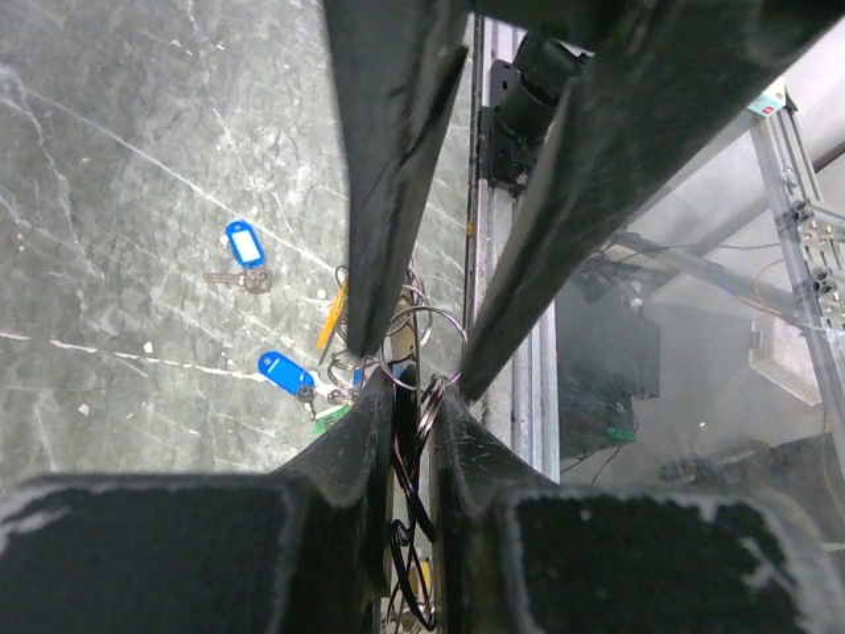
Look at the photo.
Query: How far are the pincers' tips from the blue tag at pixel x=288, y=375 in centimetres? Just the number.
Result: 28.7
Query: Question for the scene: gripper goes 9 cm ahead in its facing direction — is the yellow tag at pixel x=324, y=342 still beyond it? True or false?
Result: True.
